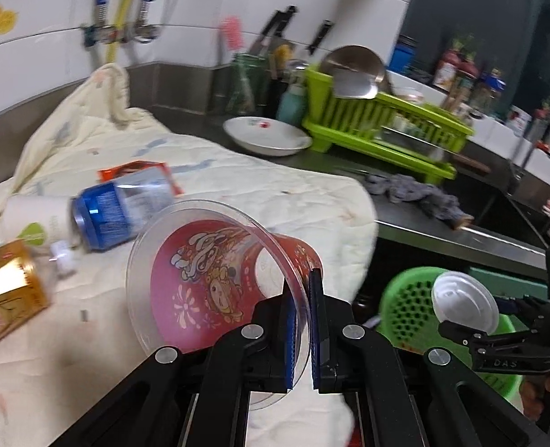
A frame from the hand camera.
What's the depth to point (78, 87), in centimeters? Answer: In this image, the depth of point (78, 87) is roughly 36.4 centimeters.
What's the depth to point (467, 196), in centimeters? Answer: In this image, the depth of point (467, 196) is roughly 83.4 centimeters.
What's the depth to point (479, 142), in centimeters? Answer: In this image, the depth of point (479, 142) is roughly 77.0 centimeters.
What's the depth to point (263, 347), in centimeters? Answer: In this image, the depth of point (263, 347) is roughly 7.9 centimeters.
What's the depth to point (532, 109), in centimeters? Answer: In this image, the depth of point (532, 109) is roughly 68.6 centimeters.
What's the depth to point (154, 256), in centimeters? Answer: In this image, the depth of point (154, 256) is roughly 14.2 centimeters.
